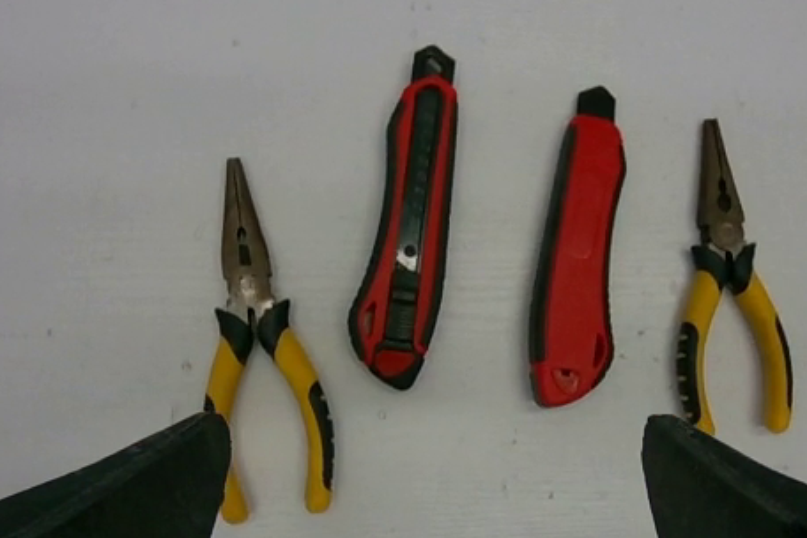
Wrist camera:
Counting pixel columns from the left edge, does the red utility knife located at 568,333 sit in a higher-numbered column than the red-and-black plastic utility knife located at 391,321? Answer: yes
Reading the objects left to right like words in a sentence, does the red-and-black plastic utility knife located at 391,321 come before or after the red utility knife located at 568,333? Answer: before
